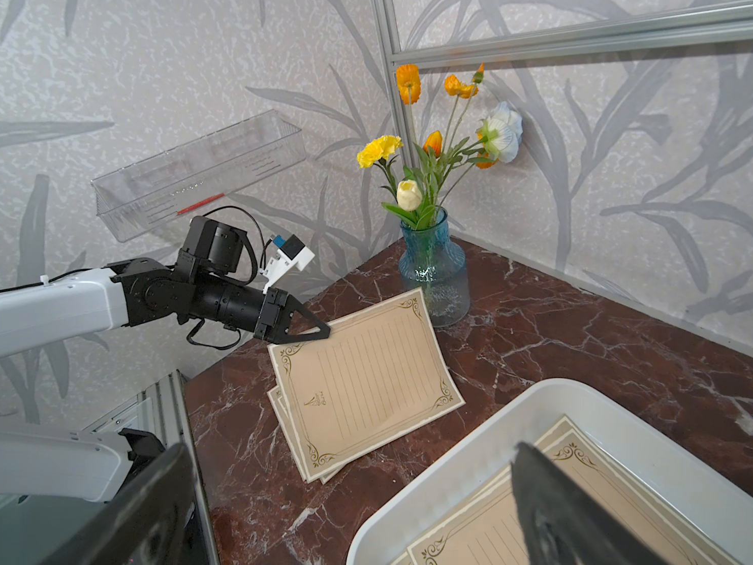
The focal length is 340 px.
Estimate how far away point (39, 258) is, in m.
0.586
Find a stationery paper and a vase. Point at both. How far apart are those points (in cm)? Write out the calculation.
Stationery paper: at (366, 383), depth ≈ 52.5 cm
Vase: at (433, 258), depth ≈ 59.5 cm
Gap in the image plane ≈ 21.6 cm
Depth gap = 59.5 − 52.5 = 7.0 cm
Straight-line distance = √(gap in the image plane² + depth gap²) = √(21.6² + 7.0²) = 22.7 cm
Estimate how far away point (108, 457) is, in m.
0.398
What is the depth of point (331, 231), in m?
0.872
